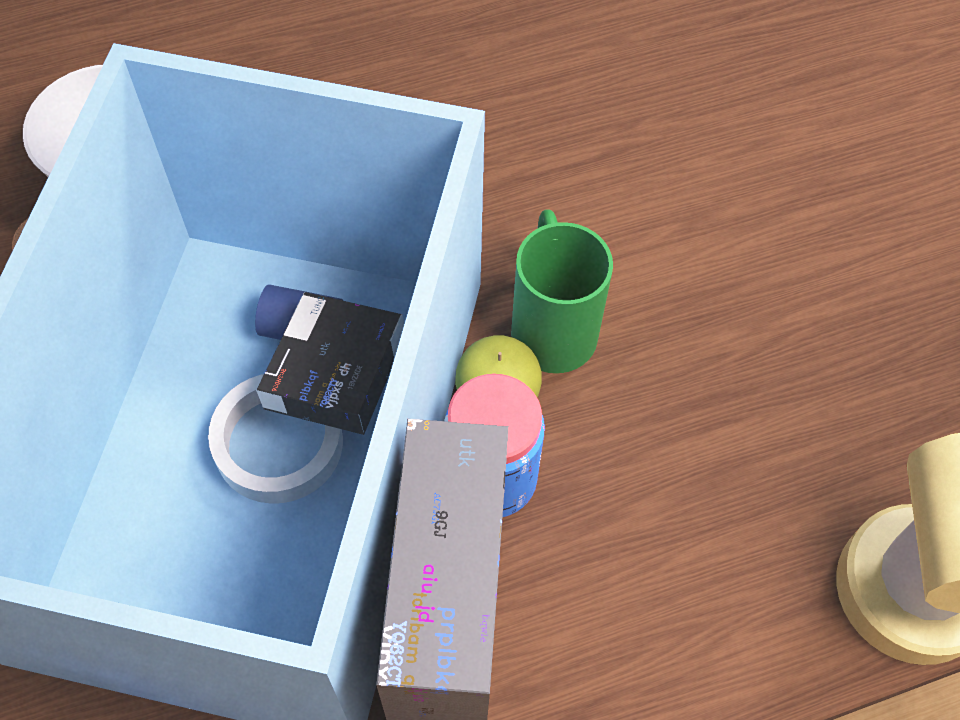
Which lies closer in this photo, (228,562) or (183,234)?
(228,562)

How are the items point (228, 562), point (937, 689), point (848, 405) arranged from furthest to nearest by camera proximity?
point (937, 689)
point (848, 405)
point (228, 562)

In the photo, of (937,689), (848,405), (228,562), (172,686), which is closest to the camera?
(172,686)

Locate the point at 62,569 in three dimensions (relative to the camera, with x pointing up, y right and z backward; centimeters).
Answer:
(-15.2, -30.3, -85.7)

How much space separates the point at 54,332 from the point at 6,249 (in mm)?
250

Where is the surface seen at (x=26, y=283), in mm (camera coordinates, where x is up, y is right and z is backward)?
(47, -280, -728)

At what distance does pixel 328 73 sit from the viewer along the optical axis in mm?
1082

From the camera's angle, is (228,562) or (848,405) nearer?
(228,562)

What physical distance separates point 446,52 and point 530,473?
457mm

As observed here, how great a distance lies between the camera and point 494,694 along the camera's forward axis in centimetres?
82.2

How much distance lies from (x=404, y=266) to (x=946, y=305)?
448 millimetres

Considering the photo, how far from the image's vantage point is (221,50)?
109.3cm

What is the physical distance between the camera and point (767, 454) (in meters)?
0.910

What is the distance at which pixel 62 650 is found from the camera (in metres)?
0.723

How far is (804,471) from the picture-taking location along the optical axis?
904 millimetres

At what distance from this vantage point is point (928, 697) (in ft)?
5.425

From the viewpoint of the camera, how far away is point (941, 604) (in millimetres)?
737

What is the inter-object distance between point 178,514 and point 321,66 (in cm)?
44.4

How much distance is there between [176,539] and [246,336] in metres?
0.175

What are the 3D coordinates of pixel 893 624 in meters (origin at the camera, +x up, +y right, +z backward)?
(-0.182, 0.285, -0.814)

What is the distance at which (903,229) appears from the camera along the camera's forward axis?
100.9cm

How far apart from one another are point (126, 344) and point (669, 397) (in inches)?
16.67

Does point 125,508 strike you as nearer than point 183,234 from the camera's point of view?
Yes
